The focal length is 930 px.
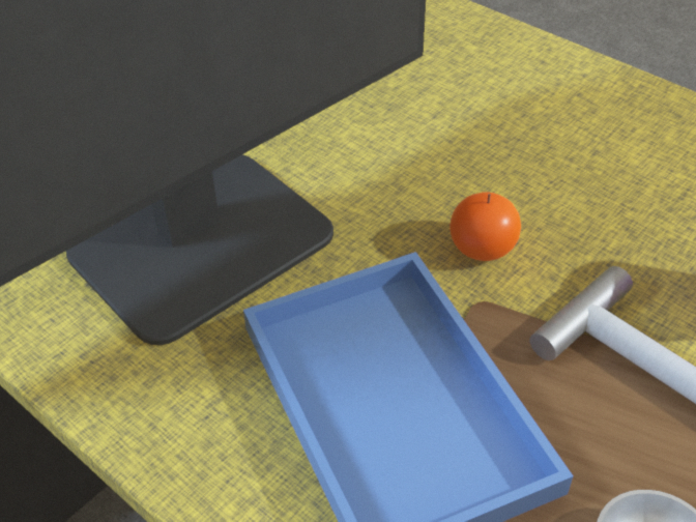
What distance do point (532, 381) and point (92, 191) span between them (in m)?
0.396

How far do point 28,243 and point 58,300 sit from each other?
0.116m

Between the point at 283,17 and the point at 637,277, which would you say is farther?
the point at 637,277

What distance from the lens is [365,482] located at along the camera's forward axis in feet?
2.329

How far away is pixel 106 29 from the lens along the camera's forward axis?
684mm

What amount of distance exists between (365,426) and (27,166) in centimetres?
33.2

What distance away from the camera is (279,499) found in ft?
2.318

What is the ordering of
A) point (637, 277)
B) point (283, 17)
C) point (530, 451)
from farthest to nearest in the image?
point (637, 277) → point (283, 17) → point (530, 451)

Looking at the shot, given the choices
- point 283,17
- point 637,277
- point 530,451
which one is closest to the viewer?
point 530,451

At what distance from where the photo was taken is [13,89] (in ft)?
2.160

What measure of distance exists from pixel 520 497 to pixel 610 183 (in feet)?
1.299

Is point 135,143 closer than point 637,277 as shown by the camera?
Yes

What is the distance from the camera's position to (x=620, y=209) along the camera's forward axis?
923 millimetres

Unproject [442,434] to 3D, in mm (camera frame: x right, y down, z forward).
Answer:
(75, 137, 739)

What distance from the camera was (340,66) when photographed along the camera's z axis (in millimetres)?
887

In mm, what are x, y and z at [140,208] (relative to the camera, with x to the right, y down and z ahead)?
(-182, -46, 810)

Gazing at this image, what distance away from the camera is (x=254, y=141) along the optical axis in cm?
86.2

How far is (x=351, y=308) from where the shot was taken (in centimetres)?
83.1

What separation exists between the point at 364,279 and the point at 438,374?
0.112 m

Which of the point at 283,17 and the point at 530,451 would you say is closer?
the point at 530,451

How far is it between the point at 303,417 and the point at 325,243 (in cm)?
21.5

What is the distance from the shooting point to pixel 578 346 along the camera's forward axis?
80.2 centimetres

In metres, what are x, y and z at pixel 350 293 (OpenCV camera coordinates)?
(0.002, 0.029, 0.836)
